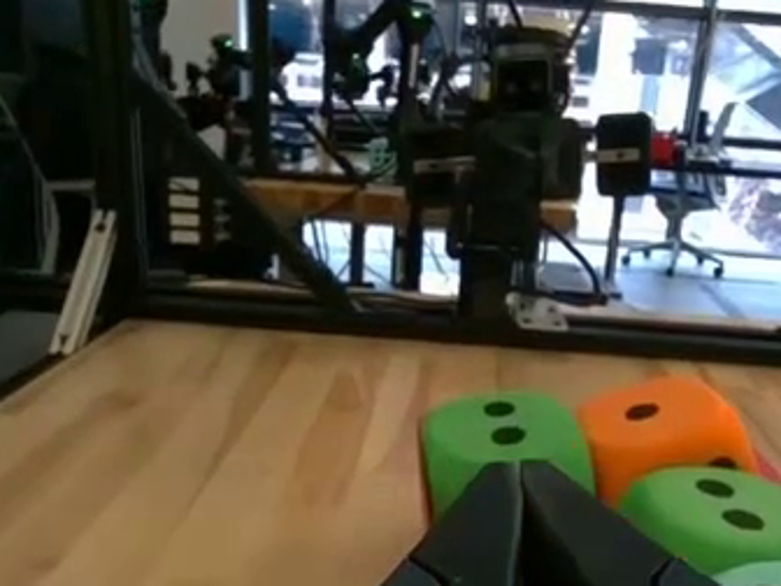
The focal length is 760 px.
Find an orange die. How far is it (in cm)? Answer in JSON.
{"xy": [658, 424], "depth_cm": 35.4}
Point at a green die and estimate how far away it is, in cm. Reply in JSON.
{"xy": [714, 515], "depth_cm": 28.6}
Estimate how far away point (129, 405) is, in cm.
56.8
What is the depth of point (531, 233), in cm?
71.9
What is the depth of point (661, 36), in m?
4.38
